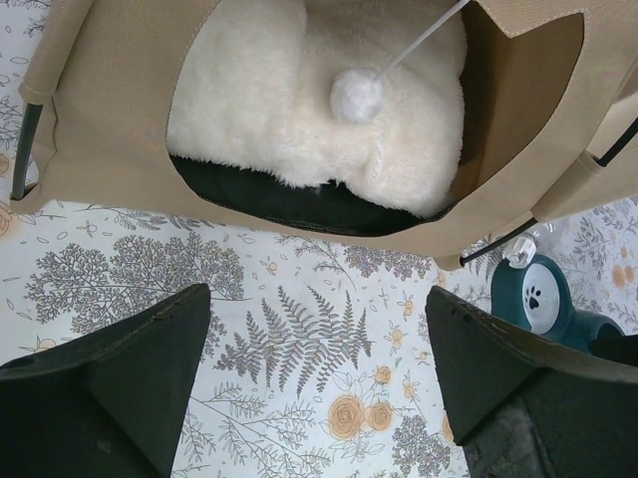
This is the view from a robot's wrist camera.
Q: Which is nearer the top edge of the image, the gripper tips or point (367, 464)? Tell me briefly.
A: The gripper tips are closer to the top edge than point (367, 464).
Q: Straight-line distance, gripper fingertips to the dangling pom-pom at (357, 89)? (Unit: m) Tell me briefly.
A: Something like 0.164 m.
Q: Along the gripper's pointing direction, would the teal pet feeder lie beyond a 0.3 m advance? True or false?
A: false
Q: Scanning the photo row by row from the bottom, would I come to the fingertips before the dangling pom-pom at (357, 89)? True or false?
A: True.
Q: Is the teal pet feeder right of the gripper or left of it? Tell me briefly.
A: Right, no doubt.
